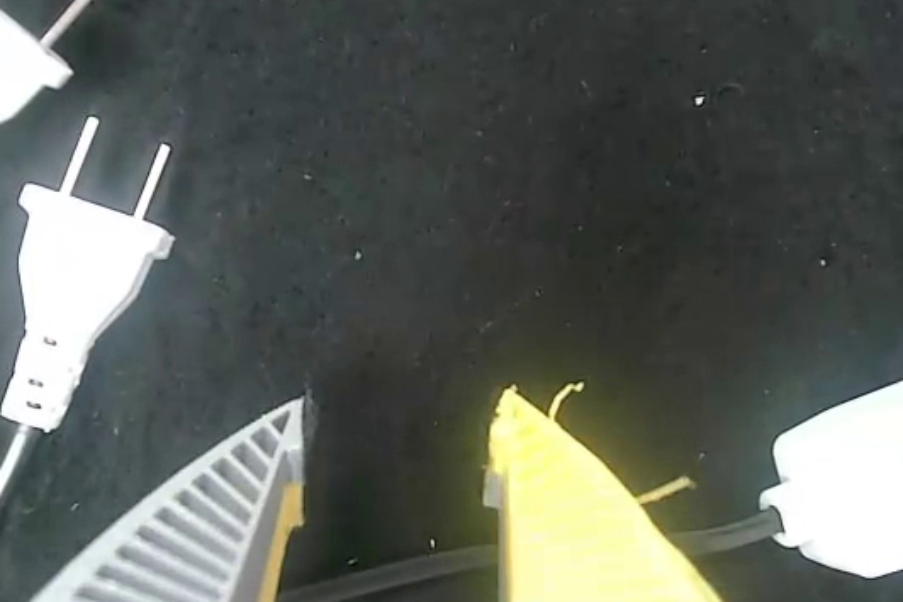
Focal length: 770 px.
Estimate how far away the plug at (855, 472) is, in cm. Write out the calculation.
Actual size ≈ 3.5 cm
Opposite edges: (855, 399), (855, 574)
Size in the image = 574 - 399 = 175 px
Distance = focal length · actual size / size in the image = 770 · 3.5 / 175 = 15.4 cm
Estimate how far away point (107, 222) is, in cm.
13.3
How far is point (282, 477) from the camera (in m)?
0.11
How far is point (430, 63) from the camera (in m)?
0.16
